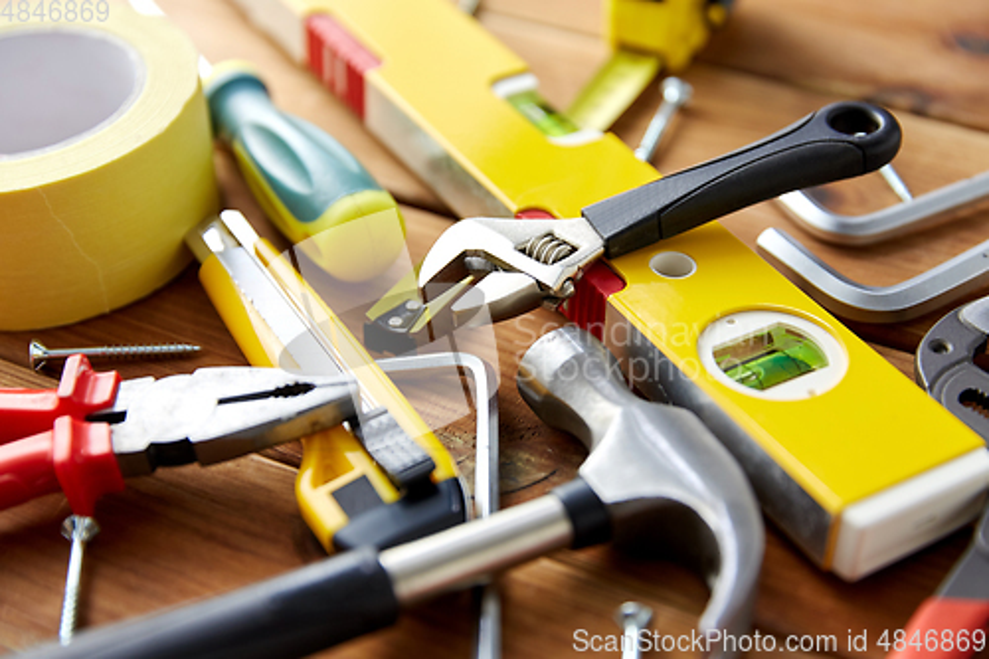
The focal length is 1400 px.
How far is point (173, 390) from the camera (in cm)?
37.5
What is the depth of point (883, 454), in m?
0.359
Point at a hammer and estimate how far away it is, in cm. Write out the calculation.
Location: (602, 505)
Endpoints: (26, 654), (732, 464)
Size in pixels = sqrt((732 - 26)^2 + (654 - 464)^2) = 731 px
True size ≈ 18.1 cm
Depth = focal length * true size / size in pixels = 1400 * 18.1 / 731 = 34.7 cm
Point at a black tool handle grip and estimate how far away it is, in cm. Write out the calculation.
Location: (750, 177)
Endpoints: (596, 228), (897, 125)
Size in pixels = sqrt((897 - 596)^2 + (228 - 125)^2) = 318 px
True size ≈ 9.4 cm
Depth = focal length * true size / size in pixels = 1400 * 9.4 / 318 = 41.4 cm
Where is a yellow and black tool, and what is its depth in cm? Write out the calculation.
Location: (317, 343)
Endpoints: (214, 220), (420, 533)
Size in pixels = sqrt((420 - 214)^2 + (533 - 220)^2) = 375 px
True size ≈ 10.0 cm
Depth = focal length * true size / size in pixels = 1400 * 10.0 / 375 = 37.3 cm
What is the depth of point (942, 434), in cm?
36.4
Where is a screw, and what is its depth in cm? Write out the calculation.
Location: (107, 353)
Endpoints: (28, 355), (198, 349)
Size in pixels = sqrt((198 - 28)^2 + (355 - 349)^2) = 170 px
True size ≈ 5.0 cm
Depth = focal length * true size / size in pixels = 1400 * 5.0 / 170 = 41.2 cm
